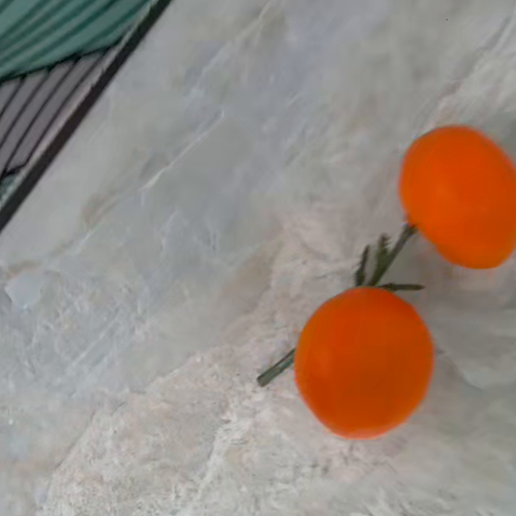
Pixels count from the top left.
Q: What's the range from the camera to the orange at (466, 200)? Give it in cm.
A: Around 16.6 cm.
Q: Grasp planning: width of the orange at (466, 200)? Give it in cm.
A: Around 4.5 cm across.
